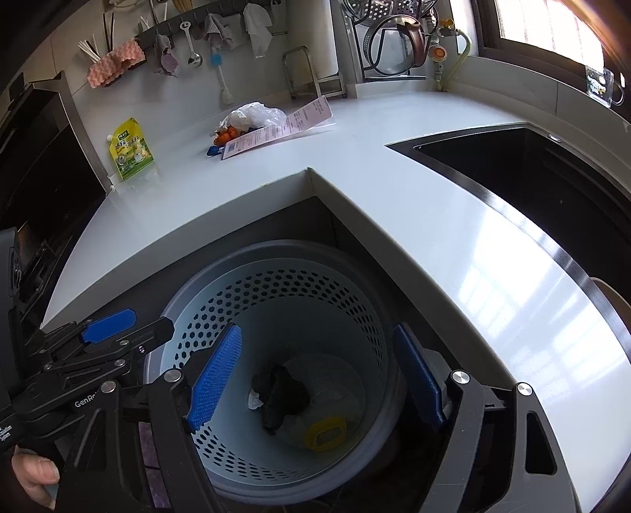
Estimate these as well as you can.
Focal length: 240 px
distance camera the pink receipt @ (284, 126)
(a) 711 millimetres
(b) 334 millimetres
b
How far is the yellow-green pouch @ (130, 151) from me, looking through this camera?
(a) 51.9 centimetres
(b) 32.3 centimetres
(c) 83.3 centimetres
a
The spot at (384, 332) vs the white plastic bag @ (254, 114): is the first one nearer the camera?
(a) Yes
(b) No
a
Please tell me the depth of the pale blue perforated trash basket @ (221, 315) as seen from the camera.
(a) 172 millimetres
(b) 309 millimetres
b
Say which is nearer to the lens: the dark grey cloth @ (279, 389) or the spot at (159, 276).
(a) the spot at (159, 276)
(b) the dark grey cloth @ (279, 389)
a
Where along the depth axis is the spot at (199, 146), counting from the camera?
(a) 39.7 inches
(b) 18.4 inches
b
